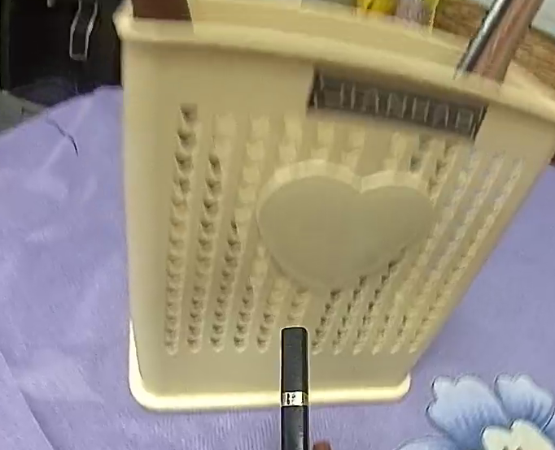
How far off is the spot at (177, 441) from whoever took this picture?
18.6cm

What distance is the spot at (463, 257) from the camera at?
17.6cm

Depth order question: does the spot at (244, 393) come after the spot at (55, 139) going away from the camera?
no

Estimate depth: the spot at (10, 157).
34.0cm

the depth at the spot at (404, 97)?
13.0cm

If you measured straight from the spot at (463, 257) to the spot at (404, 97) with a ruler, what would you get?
7.4cm

